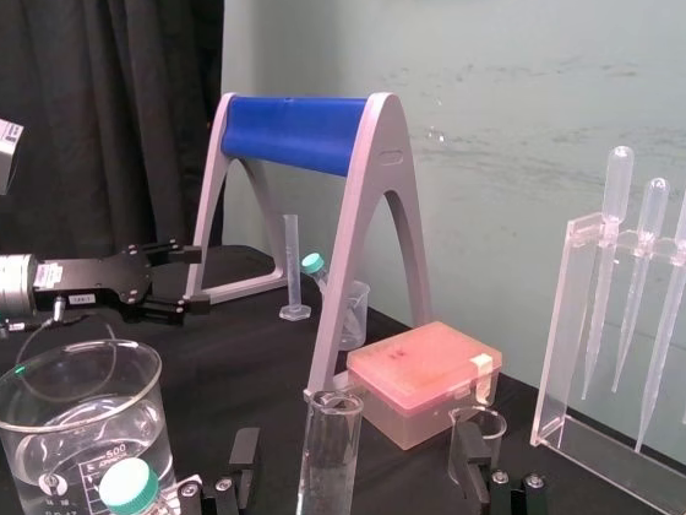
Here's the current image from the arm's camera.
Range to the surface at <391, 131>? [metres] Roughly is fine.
0.41
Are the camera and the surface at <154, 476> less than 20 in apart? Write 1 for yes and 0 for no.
1
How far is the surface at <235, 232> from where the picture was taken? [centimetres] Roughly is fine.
155
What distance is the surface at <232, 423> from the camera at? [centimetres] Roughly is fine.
42
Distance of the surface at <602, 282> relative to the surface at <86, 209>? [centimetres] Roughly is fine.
112
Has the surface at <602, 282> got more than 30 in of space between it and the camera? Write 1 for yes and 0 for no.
0
